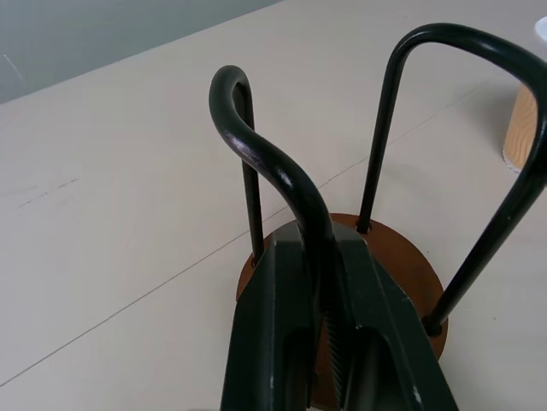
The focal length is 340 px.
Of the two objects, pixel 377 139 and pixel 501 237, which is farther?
pixel 377 139

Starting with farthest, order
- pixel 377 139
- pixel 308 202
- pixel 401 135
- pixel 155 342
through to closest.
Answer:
pixel 401 135 → pixel 155 342 → pixel 377 139 → pixel 308 202

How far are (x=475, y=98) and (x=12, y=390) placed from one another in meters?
0.405

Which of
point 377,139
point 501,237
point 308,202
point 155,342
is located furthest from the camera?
point 155,342

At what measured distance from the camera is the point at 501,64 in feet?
0.270

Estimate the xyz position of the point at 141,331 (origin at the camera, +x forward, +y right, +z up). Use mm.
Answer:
(201, -80, -75)

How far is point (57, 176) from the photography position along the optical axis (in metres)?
0.322

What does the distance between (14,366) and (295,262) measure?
0.226 m

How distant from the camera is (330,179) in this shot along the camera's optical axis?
256 millimetres

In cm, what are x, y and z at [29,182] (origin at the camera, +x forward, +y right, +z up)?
(32.4, -23.9, 2.4)

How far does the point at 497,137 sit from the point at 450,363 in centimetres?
19.2

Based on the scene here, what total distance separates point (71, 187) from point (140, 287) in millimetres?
147

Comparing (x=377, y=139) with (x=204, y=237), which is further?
(x=204, y=237)

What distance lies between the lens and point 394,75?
0.118 m

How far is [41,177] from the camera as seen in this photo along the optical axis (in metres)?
0.326

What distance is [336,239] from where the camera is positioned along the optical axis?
0.077 m

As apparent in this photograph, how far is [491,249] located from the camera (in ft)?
0.311

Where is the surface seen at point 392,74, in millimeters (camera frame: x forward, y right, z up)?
(118, 42, 47)

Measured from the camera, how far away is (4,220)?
293mm

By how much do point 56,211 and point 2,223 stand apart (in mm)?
51

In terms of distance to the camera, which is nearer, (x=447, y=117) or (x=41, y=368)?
(x=41, y=368)

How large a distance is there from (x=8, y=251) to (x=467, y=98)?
41.3 cm

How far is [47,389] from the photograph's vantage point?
0.188 meters
